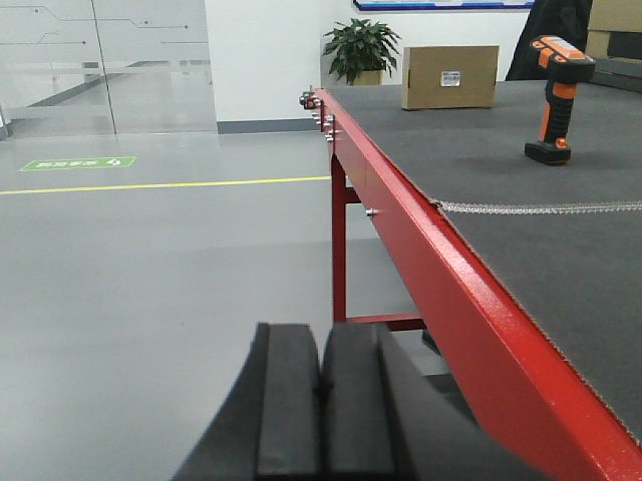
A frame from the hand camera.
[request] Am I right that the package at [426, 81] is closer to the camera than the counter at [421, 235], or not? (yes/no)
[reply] No
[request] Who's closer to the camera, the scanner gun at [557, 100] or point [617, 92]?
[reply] The scanner gun at [557, 100]
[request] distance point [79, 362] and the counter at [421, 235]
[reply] Approximately 52.7 in
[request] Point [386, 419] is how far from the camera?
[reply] Approximately 3.6 in
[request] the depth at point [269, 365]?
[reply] Approximately 4.0 in
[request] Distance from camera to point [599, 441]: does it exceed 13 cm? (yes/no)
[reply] Yes
